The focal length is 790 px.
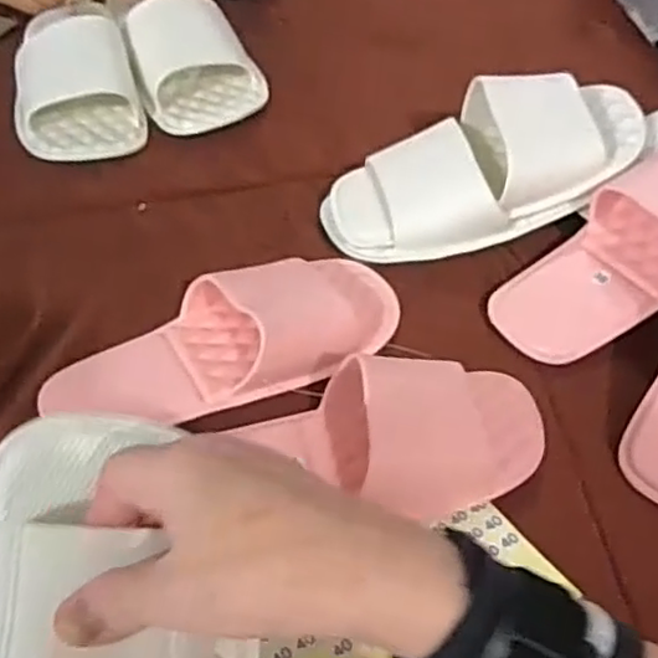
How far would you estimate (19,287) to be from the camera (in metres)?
0.601

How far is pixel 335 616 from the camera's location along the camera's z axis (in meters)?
0.235

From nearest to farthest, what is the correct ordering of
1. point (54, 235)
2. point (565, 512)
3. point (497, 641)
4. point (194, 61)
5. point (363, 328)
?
point (497, 641)
point (565, 512)
point (363, 328)
point (54, 235)
point (194, 61)

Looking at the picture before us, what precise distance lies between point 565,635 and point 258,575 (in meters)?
0.098

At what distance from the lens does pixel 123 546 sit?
11.42 inches

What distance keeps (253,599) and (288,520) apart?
2.7 centimetres

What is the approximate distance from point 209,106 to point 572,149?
326 mm

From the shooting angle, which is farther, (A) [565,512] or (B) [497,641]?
(A) [565,512]

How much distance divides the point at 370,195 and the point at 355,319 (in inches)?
4.82

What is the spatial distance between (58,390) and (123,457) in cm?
25.3

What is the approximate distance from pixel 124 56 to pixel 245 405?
0.377 meters

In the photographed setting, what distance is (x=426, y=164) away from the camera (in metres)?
0.607

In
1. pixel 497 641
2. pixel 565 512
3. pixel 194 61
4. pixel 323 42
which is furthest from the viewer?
pixel 323 42

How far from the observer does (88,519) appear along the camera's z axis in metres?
0.299

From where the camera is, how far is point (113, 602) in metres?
0.264

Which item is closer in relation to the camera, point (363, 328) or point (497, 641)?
point (497, 641)

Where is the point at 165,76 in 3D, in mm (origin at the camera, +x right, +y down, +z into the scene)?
(-138, -209, 741)

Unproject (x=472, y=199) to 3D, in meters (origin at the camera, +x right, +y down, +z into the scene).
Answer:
(0.103, -0.087, 0.583)

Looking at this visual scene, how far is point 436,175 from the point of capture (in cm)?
59.8

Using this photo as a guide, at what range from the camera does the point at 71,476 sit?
0.319 m

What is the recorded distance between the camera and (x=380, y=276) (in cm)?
56.7

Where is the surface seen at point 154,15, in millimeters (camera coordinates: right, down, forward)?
(-145, -257, 740)
